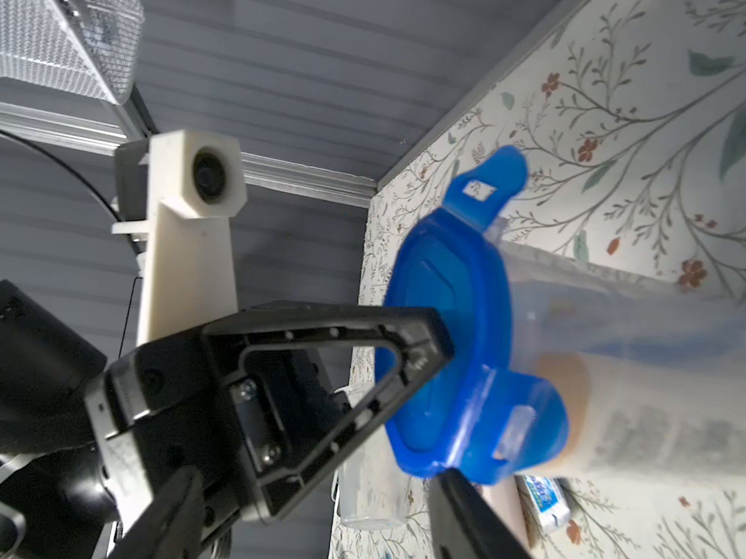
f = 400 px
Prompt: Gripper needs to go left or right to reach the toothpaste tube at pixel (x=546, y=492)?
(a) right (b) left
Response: a

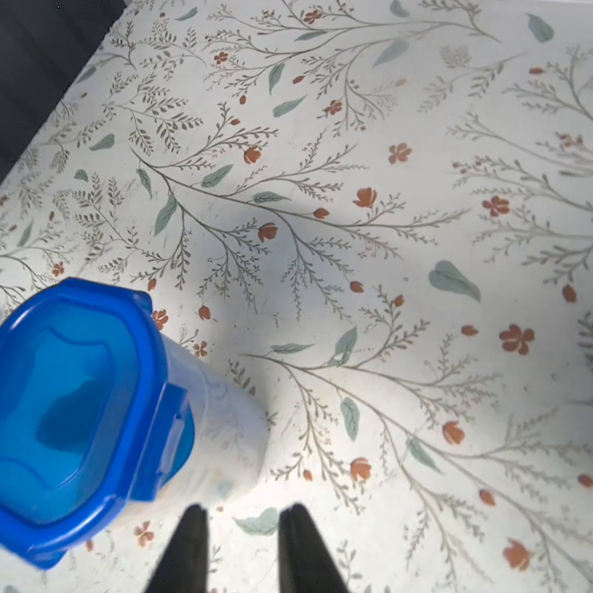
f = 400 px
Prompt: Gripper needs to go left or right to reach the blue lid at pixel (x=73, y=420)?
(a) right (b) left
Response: b

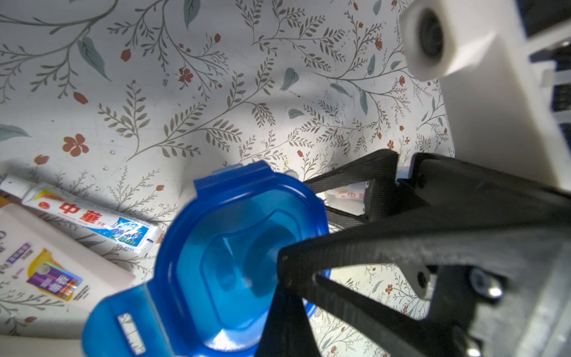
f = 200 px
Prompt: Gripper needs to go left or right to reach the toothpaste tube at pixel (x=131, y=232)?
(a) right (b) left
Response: b

